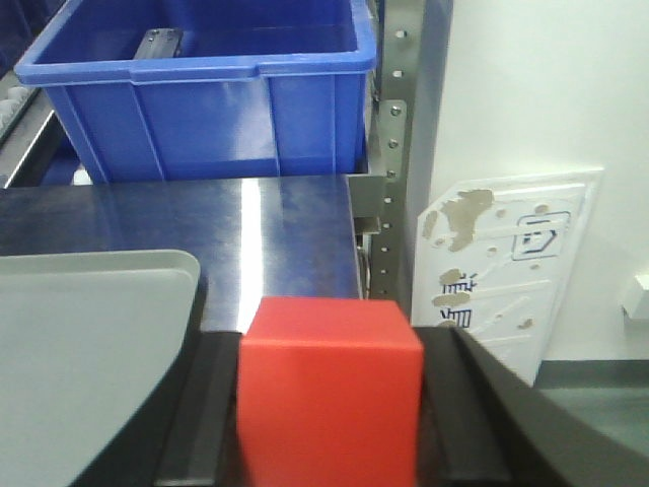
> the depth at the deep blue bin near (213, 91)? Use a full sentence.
Relative to the camera, the deep blue bin near (213, 91) sits at a depth of 0.509 m.
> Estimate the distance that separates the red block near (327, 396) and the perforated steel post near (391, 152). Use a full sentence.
The distance from the red block near (327, 396) to the perforated steel post near (391, 152) is 0.663 m.
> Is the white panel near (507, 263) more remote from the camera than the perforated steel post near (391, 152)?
Yes.
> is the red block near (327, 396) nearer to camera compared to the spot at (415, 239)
Yes.
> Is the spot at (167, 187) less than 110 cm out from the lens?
Yes.
